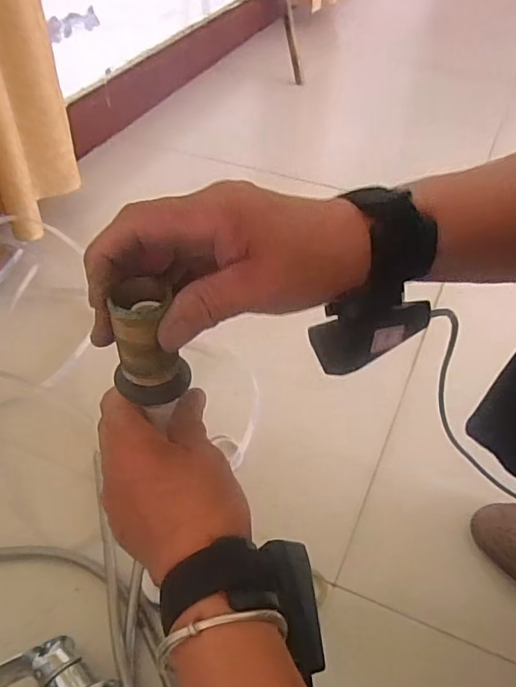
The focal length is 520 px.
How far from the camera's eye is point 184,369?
0.289 m

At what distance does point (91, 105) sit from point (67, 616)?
3.369 ft

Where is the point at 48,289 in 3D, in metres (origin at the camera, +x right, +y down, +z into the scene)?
(-0.325, -0.069, 0.809)

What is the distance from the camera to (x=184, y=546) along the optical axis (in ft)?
0.752

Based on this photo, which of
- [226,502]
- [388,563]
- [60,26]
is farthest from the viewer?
[60,26]

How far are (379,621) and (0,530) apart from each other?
0.412 m

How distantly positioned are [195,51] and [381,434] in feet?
3.939

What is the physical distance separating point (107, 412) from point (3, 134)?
625mm

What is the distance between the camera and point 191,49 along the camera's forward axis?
142.9 cm

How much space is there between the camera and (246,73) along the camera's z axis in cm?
149.2

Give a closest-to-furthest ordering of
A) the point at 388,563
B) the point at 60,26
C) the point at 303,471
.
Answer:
the point at 388,563, the point at 303,471, the point at 60,26

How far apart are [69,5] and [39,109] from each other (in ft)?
2.840

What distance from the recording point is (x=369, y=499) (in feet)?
1.931

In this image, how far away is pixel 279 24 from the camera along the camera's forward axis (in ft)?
5.362

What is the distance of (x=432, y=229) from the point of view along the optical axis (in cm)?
27.6

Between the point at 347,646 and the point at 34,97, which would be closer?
the point at 347,646

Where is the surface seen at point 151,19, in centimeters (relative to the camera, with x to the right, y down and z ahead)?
(-31.7, -90.4, 168.7)

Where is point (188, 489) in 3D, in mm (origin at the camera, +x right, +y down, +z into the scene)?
(-36, 77, 250)

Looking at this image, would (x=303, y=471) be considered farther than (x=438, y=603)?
Yes

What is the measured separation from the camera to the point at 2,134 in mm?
759

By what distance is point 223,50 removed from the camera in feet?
5.092

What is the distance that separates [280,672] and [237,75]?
1517mm

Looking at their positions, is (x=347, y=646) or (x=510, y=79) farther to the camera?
(x=510, y=79)
